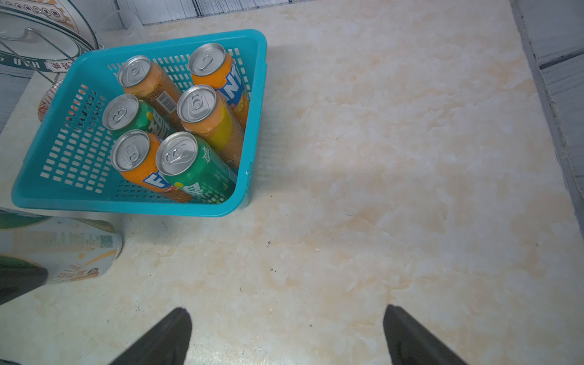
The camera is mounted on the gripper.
Forward distance along the gripper's pointing direction, fingertips to the teal basket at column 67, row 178?
23.9 cm forward.
Left or right: which way must the jaws travel to line up with the teal basket?
The teal basket? left.
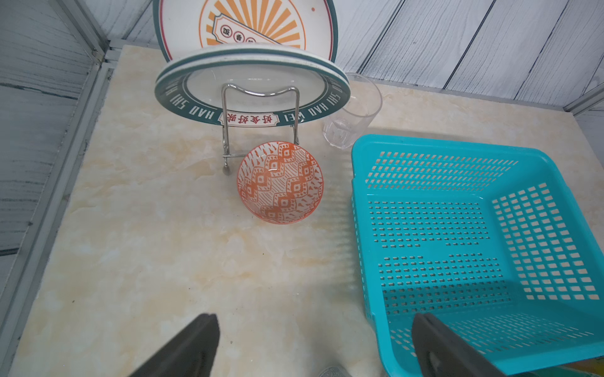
Forward distance along the gripper's pointing direction, fingertips to the patterned bowl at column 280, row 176?
24.9 cm forward.
Left or right: which way must the jaws travel to line up with the teal basket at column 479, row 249?
The teal basket? right.
